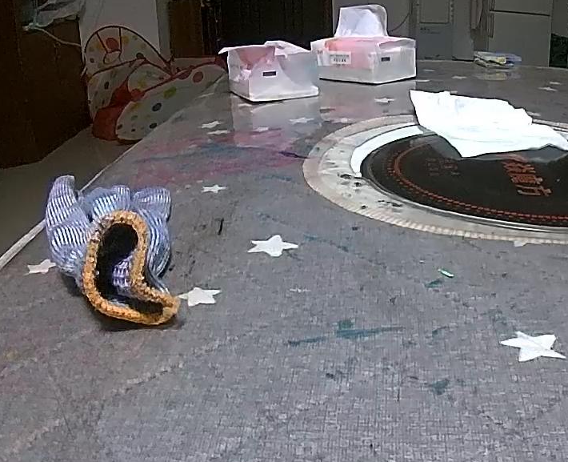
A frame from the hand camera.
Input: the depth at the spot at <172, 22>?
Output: around 13.7ft
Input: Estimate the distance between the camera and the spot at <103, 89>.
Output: around 12.9ft
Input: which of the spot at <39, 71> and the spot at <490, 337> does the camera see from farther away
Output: the spot at <39, 71>
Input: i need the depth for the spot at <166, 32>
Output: around 13.5ft
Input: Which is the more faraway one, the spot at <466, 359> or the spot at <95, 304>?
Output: the spot at <95, 304>
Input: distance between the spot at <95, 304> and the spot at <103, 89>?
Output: around 13.1ft
